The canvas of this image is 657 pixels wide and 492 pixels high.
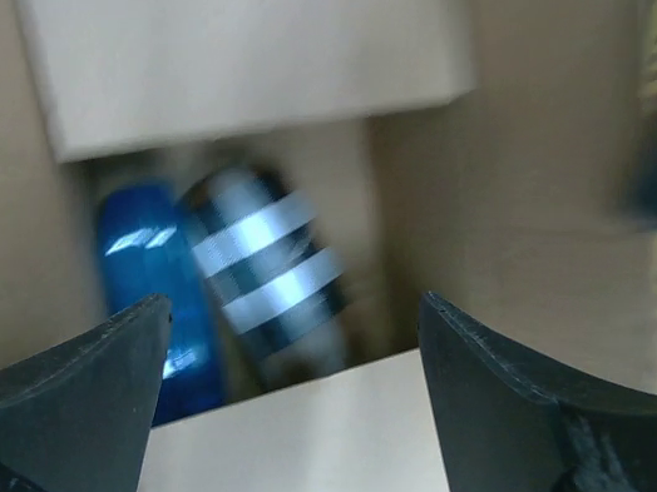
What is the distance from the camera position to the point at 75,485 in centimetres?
9.0

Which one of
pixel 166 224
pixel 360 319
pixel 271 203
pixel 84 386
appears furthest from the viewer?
pixel 360 319

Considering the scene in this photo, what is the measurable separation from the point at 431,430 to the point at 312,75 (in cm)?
15.2

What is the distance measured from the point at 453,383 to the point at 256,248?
14.2 centimetres

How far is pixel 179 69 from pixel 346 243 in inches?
6.36

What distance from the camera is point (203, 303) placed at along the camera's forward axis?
8.77 inches

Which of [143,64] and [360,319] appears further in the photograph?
[360,319]

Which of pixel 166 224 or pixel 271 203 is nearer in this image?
pixel 166 224

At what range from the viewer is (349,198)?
0.29 m

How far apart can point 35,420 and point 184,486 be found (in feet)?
0.40

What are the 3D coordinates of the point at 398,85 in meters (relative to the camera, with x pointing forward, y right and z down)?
(0.182, 0.026, -0.059)

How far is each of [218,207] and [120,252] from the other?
51mm

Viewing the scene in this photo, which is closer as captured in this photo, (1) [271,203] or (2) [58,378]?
(2) [58,378]

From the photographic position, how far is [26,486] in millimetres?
74

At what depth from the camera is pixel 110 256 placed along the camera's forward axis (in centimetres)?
20.3

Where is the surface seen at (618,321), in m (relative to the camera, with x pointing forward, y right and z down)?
(0.166, 0.096, 0.025)

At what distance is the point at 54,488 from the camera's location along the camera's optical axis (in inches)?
3.23

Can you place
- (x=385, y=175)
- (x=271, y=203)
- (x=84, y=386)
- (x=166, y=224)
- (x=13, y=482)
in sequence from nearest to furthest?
(x=13, y=482), (x=84, y=386), (x=166, y=224), (x=271, y=203), (x=385, y=175)

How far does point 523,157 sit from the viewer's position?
0.602ft

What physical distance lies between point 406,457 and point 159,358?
0.12m

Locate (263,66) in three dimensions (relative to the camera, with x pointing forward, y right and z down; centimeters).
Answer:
(16.7, -2.2, -6.1)

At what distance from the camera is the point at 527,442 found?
0.250 feet

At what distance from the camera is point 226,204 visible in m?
0.23
